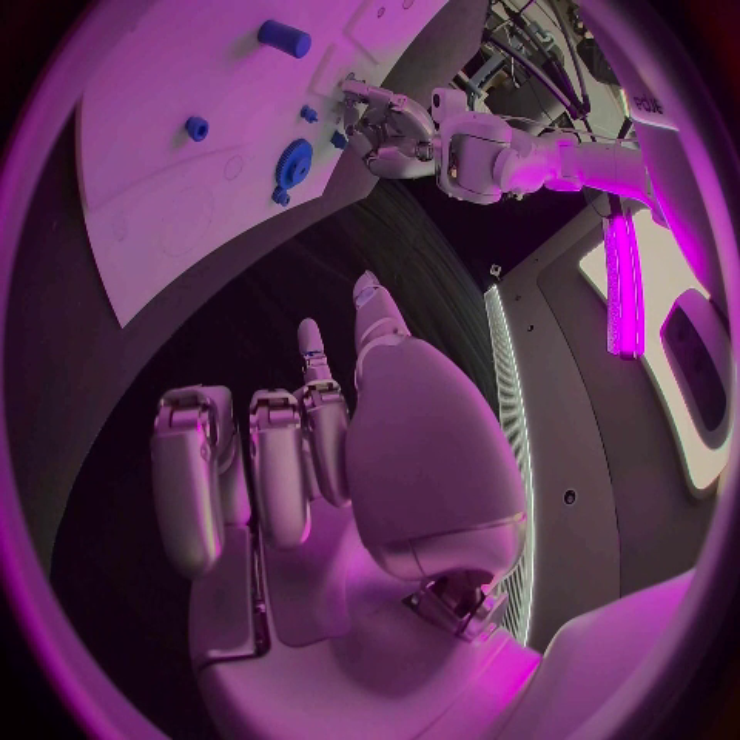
From the viewpoint of this photo, the spot at pixel x=443, y=275 is 6.2 ft away.
From where the picture was taken, the spot at pixel x=483, y=269 is about 8.6 ft away.
From the lens, the spot at pixel x=535, y=417 is about 4.1 ft away.
From the viewpoint of this photo, the spot at pixel x=504, y=353 is 6.1 ft away.
Between the spot at pixel x=498, y=309 and the spot at pixel x=233, y=162, the one lying at greater depth is the spot at pixel x=498, y=309.
Between the spot at pixel x=504, y=353 and the spot at pixel x=535, y=417, the distance is 2.5 ft.
The estimated distance from the spot at pixel x=233, y=162 to the spot at pixel x=483, y=269 is 10.8 ft.
The spot at pixel x=535, y=447 sits 3.7 ft from the camera.
